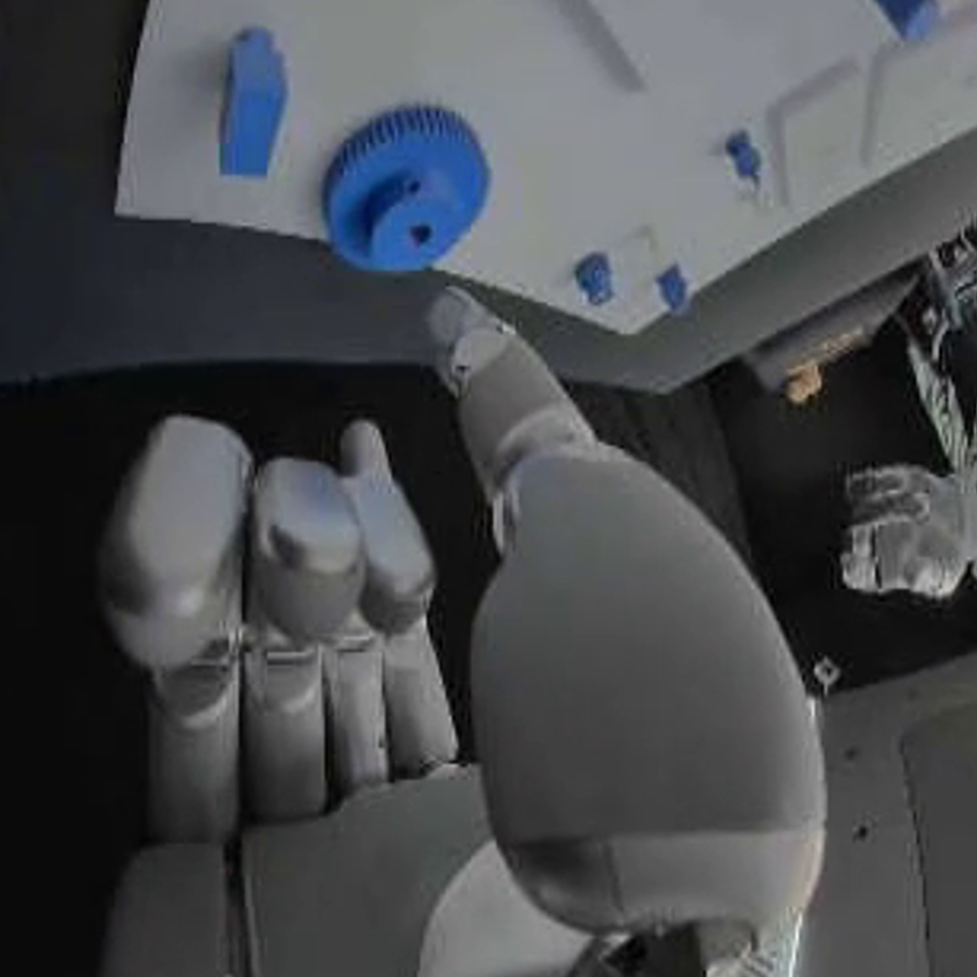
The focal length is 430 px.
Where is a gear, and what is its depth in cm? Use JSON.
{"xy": [408, 189], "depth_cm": 12.3}
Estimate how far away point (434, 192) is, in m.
0.12
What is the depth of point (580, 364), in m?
0.42
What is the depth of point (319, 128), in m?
0.11
